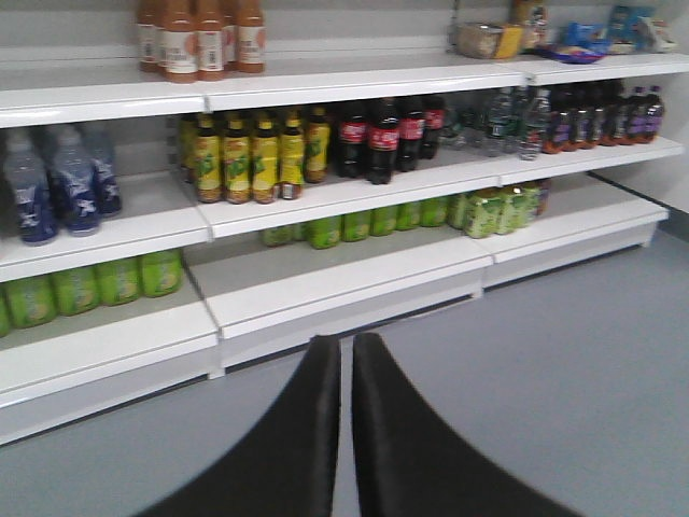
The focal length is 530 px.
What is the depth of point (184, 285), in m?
1.439
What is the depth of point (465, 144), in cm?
179.3
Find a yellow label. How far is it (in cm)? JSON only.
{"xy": [207, 144], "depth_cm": 121.5}
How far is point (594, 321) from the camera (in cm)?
171.9
